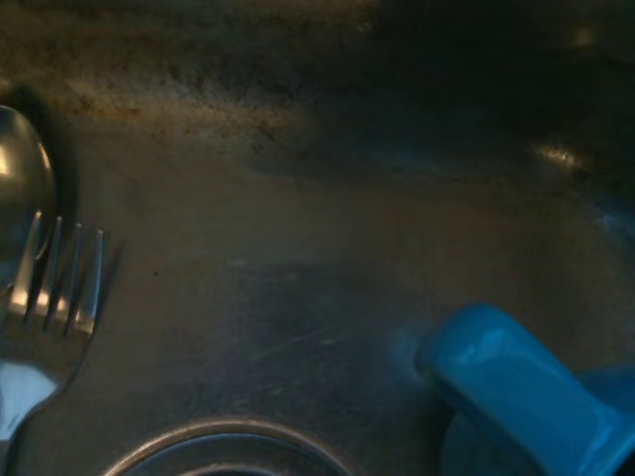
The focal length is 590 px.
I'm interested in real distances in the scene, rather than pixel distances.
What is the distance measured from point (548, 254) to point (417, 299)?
0.056 m

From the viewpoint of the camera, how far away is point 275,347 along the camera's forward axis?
0.215 metres

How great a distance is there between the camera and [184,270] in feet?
0.708

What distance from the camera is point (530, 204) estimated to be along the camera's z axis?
235 millimetres

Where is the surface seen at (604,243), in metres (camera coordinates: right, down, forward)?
(0.110, 0.001, 0.237)

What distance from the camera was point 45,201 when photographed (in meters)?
0.205

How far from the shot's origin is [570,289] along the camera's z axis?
23.1cm

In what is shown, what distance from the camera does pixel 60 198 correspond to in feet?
0.698

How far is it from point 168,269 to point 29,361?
0.053 meters

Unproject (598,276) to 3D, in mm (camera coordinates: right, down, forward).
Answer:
(106, 14, 234)

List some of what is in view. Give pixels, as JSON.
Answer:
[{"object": "mug", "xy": [526, 398]}]

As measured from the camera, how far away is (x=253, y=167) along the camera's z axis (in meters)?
0.224

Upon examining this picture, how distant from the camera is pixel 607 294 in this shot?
233mm

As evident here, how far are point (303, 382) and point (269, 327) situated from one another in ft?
0.075

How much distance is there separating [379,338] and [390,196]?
5.4cm
